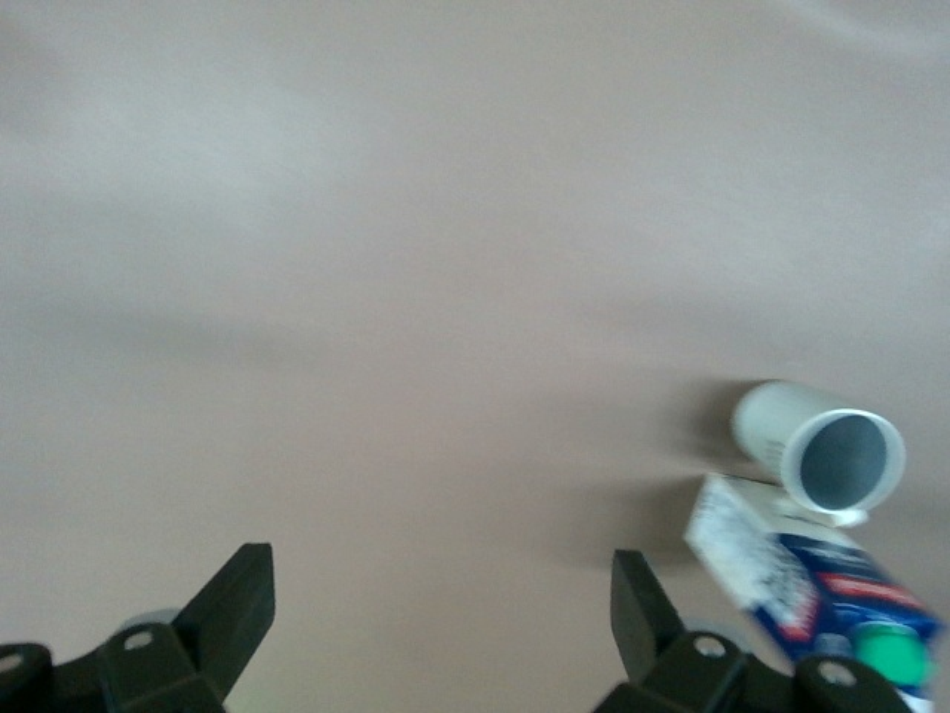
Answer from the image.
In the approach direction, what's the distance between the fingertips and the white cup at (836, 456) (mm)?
Along the tool axis, the white cup at (836, 456) sits beyond the tool tip by 305 mm.
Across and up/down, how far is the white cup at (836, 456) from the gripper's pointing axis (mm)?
In the tool frame, pointing the fingers straight at the white cup at (836, 456) calls for a shift of 304 mm to the right and 42 mm down.
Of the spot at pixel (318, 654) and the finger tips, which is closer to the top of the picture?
The finger tips are closer to the top edge than the spot at pixel (318, 654).
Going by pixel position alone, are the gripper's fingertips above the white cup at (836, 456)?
No.
